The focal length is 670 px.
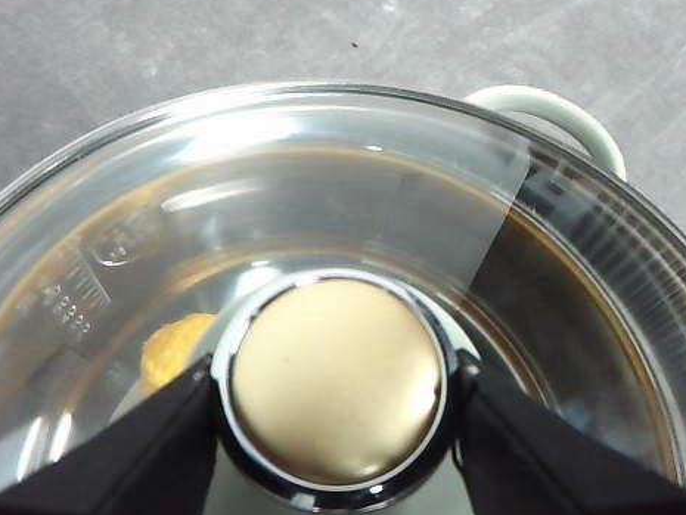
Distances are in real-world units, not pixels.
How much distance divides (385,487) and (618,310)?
0.461 feet

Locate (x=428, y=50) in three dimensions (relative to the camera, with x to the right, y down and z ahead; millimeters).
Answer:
(54, -131, 422)

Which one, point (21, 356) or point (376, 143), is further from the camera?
point (376, 143)

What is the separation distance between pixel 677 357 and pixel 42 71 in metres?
0.364

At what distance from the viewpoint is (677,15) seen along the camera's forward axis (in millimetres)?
449

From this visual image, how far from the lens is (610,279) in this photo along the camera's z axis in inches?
8.64

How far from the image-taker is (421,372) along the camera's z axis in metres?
0.111

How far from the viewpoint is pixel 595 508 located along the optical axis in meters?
0.076

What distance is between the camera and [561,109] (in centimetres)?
25.7

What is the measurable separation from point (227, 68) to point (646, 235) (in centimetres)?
27.5

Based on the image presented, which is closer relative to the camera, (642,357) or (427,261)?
(642,357)

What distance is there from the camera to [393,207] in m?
0.238

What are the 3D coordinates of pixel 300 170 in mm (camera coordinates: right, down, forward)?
(-15, -30, 228)

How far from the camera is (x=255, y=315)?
118mm

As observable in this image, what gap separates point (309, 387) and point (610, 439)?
0.503 feet

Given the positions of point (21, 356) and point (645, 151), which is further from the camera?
point (645, 151)

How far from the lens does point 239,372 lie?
11.2 cm
